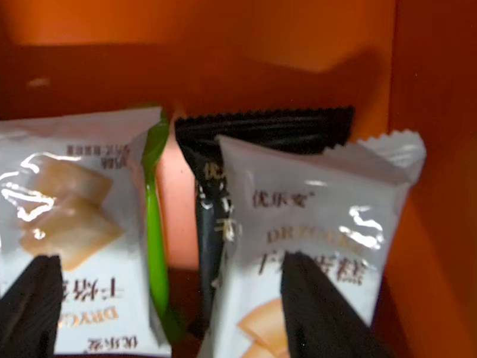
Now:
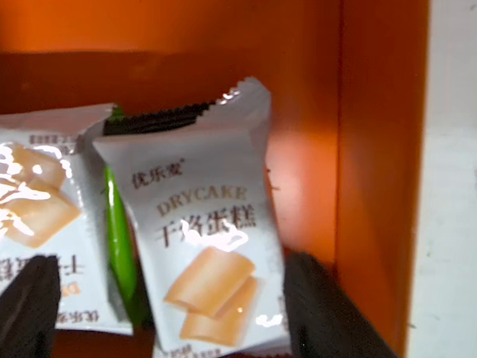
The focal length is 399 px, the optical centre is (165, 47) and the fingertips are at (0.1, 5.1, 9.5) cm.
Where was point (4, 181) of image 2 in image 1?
[34, 197]
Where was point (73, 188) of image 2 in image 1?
[116, 205]
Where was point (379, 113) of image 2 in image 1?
[471, 111]
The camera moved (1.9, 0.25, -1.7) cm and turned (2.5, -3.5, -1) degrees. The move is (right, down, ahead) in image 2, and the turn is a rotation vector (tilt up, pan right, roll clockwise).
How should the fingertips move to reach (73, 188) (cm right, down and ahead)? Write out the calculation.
Same point in image 1: (116, 205)
Lens distortion: small
Corrected for the turn = (116, 205) rotated by (-2.5, 3.5, 1) degrees = (137, 224)
Disparity in x = 137 - 73 = 64 px
Pixels from centre = 137 - 165 = -28 px
Depth = (focal length * move right - pixels from centre * move ahead) / disparity = (399 * 1.9 - (-28) * (-1.7)) / 64 = (758.1 - 47.6) / 64 = 710.5 / 64 = 11.1 cm
Right of the camera ≈ -2.6 cm
Down from the camera ≈ 3.7 cm
Offset = (right, down, depth) - fingertips = (-2.6, 3.7, 11.1) - (0.1, 5.1, 9.5) = (-2.7, -1.4, 1.6) cm
Between the fingers? no
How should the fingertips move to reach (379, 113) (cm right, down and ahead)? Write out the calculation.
Same point in image 1: (471, 111)
Lens distortion: small
Corrected for the turn = (471, 111) rotated by (-2.5, 3.5, 1) degrees = (513, 139)
Disparity in x = 513 - 379 = 134 px
Pixels from centre = 513 - 165 = 348 px
Depth = (focal length * move right - pixels from centre * move ahead) / disparity = (399 * 1.9 - 348 * (-1.7)) / 134 = (758.1 - (-591.6)) / 134 = 1349.7 / 134 = 10.1 cm
Right of the camera = (x - centre x) * depth / focal length = (379 - 165) * 10.1 / 399 = 5.4 cm
Down from the camera = (y - centre y) * depth / focal length = (113 - 47) * 10.1 / 399 = 1.7 cm
Offset = (right, down, depth) - fingertips = (5.4, 1.7, 10.1) - (0.1, 5.1, 9.5) = (5.3, -3.4, 0.6) cm
Between the fingers? no
